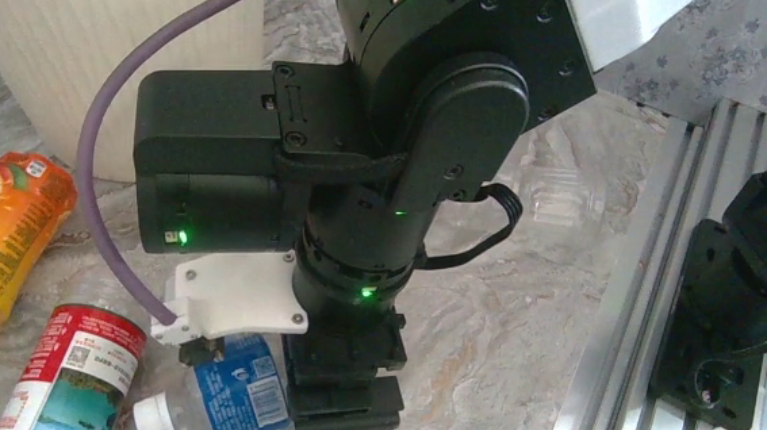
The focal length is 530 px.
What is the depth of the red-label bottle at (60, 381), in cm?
31.1
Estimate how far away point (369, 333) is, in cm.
28.2
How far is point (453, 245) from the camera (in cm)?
46.2
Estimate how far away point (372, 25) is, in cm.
15.7
